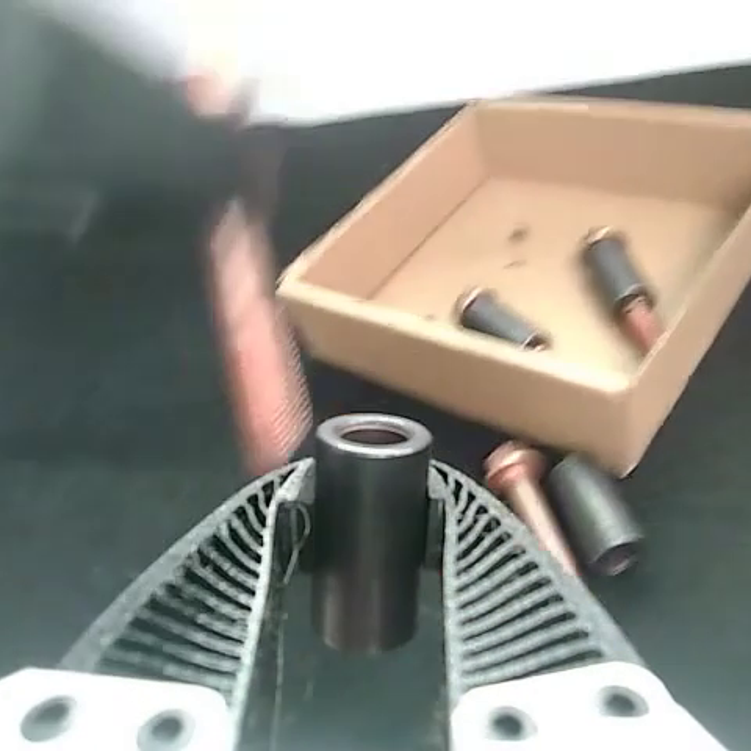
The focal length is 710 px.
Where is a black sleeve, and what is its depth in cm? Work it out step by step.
Location: (371, 548)
Edges: (362, 655), (385, 415)
Apparent size = sqrt((385 - 362)^2 + (655 - 415)^2) = 241 px
True size: about 4.1 cm
Depth = focal length * true size / apparent size = 710 * 4.1 / 241 = 12.1 cm
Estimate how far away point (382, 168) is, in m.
0.430
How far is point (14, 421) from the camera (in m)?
0.360
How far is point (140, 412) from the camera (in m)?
0.336
